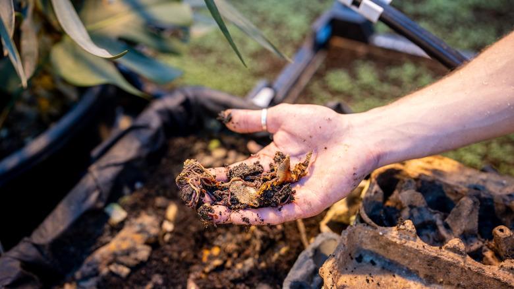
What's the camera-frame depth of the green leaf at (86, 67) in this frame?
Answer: Close to 50.4 centimeters.
